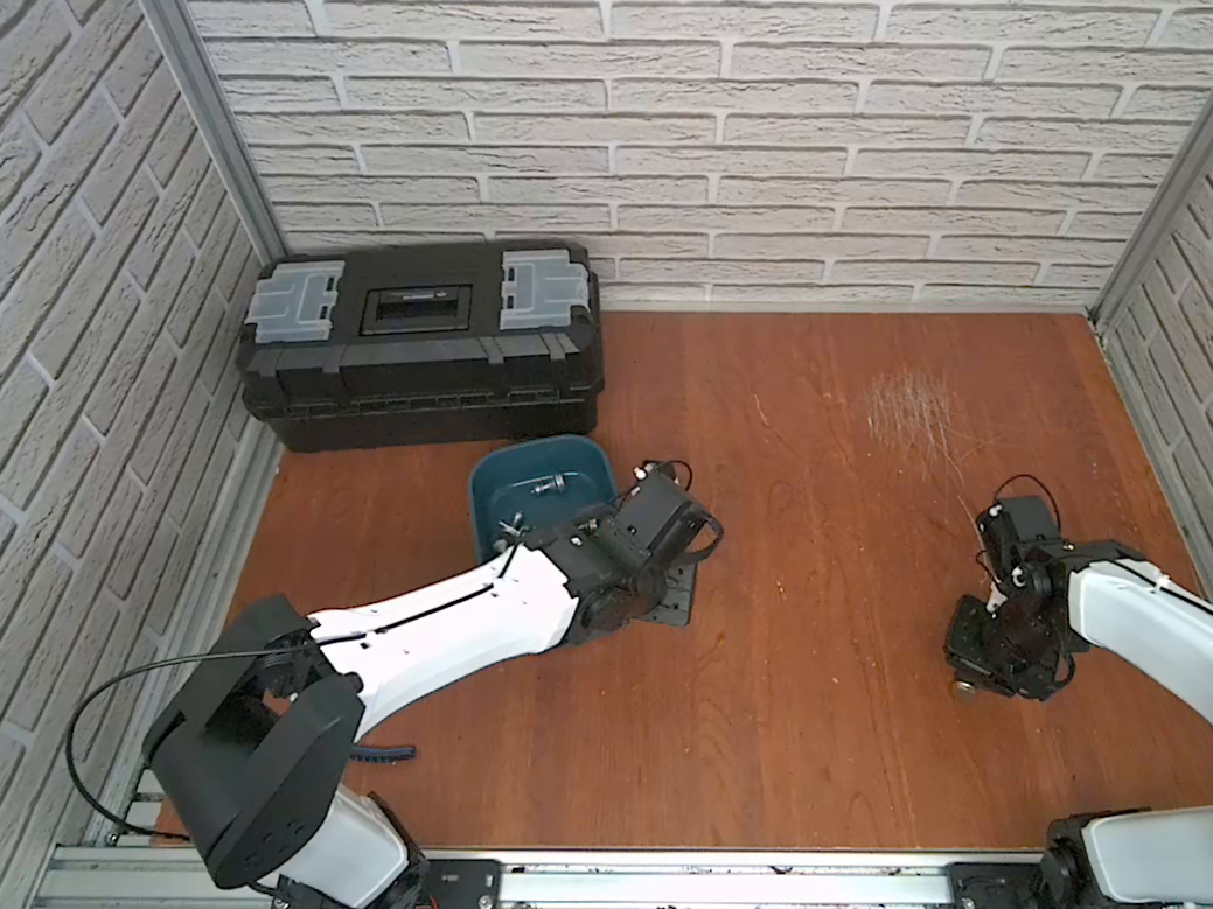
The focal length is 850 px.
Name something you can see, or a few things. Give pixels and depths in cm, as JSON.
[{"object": "black plastic toolbox", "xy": [409, 343], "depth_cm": 95.3}]
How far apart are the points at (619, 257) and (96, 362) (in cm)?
64.4
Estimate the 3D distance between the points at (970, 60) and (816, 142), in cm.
19.7
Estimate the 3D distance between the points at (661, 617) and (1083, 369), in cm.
74.7
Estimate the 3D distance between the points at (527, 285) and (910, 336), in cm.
55.6
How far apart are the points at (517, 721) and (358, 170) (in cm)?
71.0
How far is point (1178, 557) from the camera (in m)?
0.989
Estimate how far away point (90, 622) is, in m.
0.823
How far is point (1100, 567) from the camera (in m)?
0.638
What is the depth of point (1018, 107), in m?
1.023
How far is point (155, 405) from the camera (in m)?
0.922
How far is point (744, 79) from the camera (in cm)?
99.7
